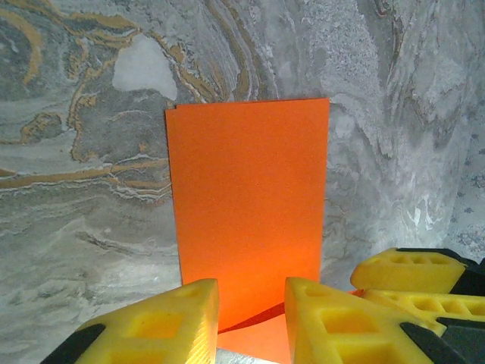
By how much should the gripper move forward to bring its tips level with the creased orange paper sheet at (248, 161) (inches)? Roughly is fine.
About 2in.
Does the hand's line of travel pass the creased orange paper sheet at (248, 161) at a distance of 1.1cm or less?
No.
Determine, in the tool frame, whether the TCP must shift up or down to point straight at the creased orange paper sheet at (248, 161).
Up.
